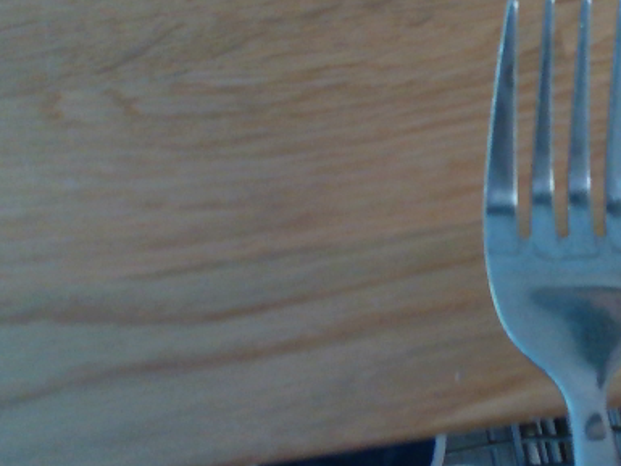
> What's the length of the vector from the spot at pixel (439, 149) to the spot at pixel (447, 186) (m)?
It's about 0.010 m.
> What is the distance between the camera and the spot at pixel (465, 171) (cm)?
About 23.7 cm from the camera.
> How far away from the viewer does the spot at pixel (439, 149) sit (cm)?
Looks like 23.9 cm.
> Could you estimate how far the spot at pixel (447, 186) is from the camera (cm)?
About 23.7 cm from the camera.
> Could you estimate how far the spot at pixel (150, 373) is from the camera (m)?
Roughly 0.236 m.
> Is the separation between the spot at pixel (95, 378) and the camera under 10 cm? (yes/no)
No.
